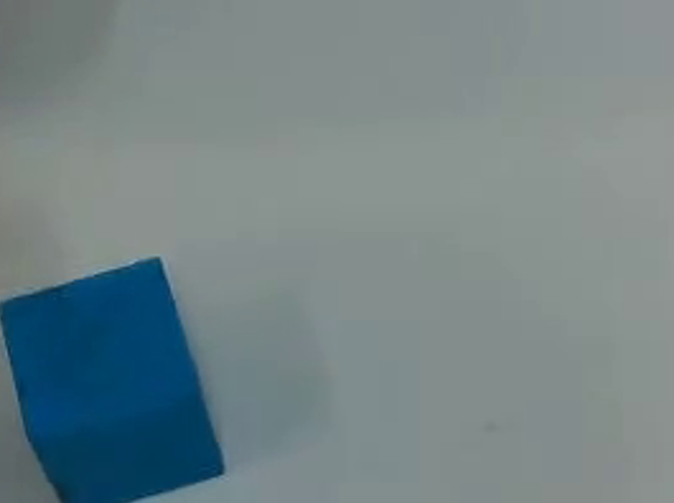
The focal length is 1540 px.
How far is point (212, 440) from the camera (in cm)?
44.3
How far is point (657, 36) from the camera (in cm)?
53.8
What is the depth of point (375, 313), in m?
0.487
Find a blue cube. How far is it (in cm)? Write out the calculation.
Position in the image: (108, 384)
Edges: (76, 282), (139, 497)
Apparent span = sqrt((139 - 76)^2 + (497 - 282)^2) = 224 px
Real span: about 6.5 cm
Depth = focal length * real span / apparent span = 1540 * 6.5 / 224 = 44.7 cm
